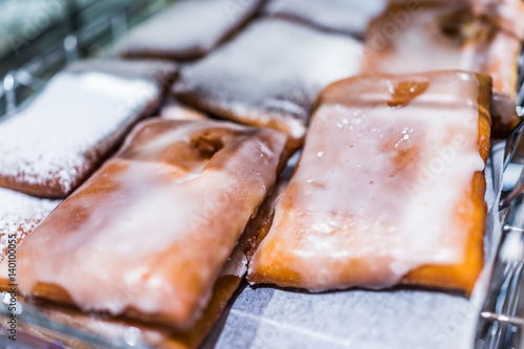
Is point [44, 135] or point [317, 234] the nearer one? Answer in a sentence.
Point [317, 234] is closer to the camera.
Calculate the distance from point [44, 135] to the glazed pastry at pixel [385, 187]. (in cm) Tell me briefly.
Somewhere around 15.7 centimetres.
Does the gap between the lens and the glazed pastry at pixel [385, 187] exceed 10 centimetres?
yes
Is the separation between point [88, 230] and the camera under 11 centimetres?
no
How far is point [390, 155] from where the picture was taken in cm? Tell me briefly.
Somewhere near 29.4 centimetres.
